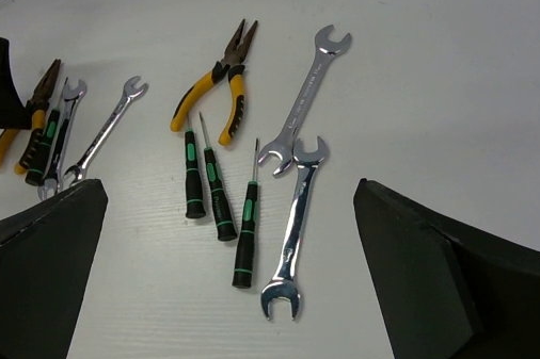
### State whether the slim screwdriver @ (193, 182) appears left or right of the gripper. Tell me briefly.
Measured against the claw, the slim screwdriver @ (193, 182) lies left.

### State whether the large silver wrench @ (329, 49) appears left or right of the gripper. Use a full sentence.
Measured against the claw, the large silver wrench @ (329, 49) lies right.

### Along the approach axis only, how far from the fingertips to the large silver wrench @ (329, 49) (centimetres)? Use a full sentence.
In the gripper's forward direction, the gap from the tips to the large silver wrench @ (329, 49) measures 27.9 centimetres.

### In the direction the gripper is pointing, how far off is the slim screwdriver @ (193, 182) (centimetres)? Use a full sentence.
Along the tool axis, the slim screwdriver @ (193, 182) sits beyond the tool tip by 14.9 centimetres.

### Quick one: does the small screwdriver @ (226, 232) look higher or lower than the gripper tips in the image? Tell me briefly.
The small screwdriver @ (226, 232) is lower in the image.

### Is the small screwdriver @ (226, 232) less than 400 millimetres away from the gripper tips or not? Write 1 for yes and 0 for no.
1

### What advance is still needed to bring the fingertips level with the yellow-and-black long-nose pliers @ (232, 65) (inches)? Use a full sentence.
The fingertips would come level with the yellow-and-black long-nose pliers @ (232, 65) after a forward move of 10.9 inches.

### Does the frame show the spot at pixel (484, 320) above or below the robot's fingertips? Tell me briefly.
In the frame, the spot at pixel (484, 320) is below the robot's fingertips.

